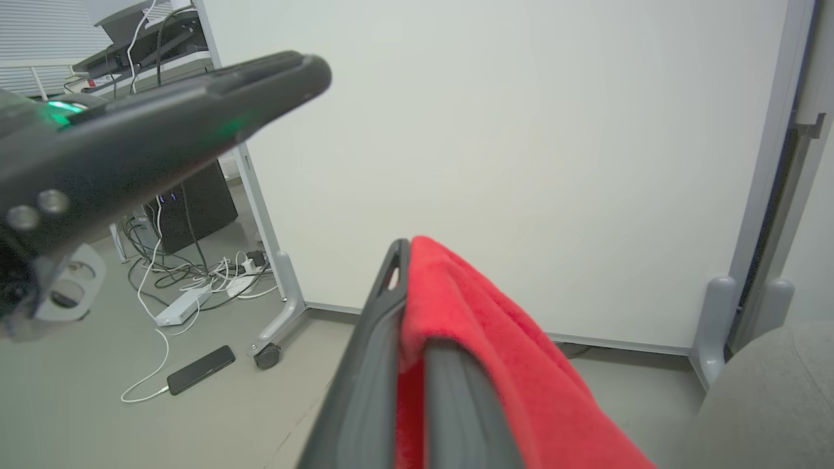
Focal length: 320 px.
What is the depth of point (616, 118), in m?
0.481
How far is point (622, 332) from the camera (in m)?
0.627
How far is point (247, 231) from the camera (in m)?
1.915
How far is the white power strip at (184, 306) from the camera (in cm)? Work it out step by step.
Actual size: about 20.9 cm
Endpoints: (163, 325), (208, 286)
Size in the image = sqrt((208 - 163)^2 + (325 - 286)^2) = 60 px
Distance from the camera = focal length * actual size / size in the image = 320 * 20.9 / 60 = 111.5 cm
